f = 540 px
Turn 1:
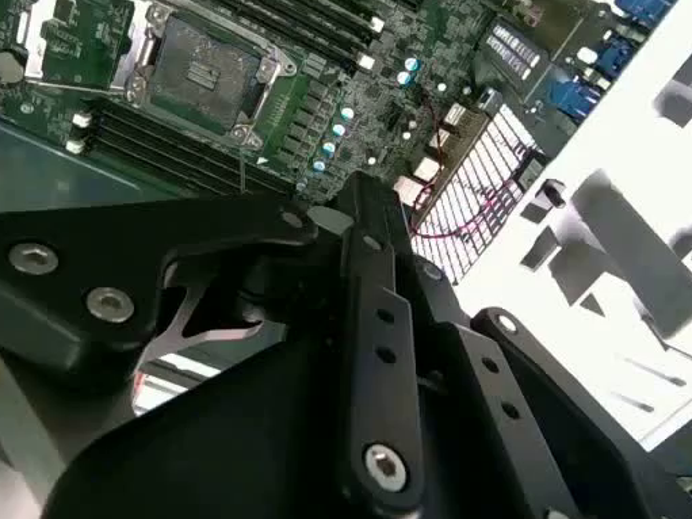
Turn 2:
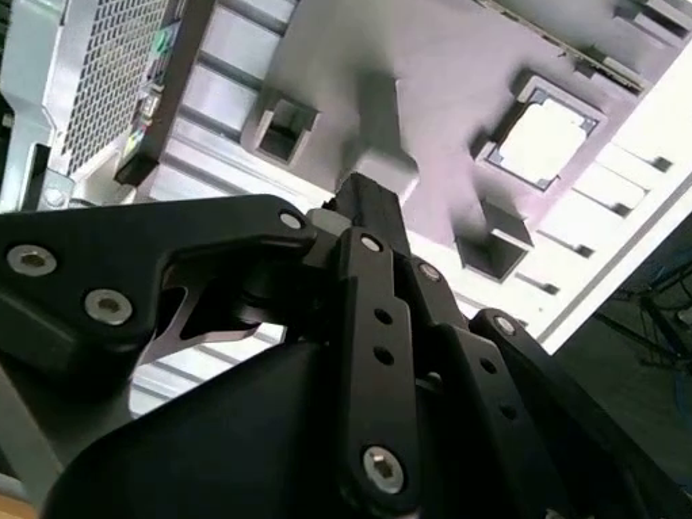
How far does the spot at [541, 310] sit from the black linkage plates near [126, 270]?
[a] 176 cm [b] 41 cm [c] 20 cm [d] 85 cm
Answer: b
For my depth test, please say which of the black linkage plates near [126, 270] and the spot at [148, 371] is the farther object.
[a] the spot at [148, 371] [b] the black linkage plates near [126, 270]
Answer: a
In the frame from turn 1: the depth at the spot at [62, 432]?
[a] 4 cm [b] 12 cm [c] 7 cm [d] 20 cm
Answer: c
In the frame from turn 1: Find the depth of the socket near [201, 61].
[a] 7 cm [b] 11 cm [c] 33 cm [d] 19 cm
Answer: c
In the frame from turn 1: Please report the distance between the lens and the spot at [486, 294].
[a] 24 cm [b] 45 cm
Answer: a
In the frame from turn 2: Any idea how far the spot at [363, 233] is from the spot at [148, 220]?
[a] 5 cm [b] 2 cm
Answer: a
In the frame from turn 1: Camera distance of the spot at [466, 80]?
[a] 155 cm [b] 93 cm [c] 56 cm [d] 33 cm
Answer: d
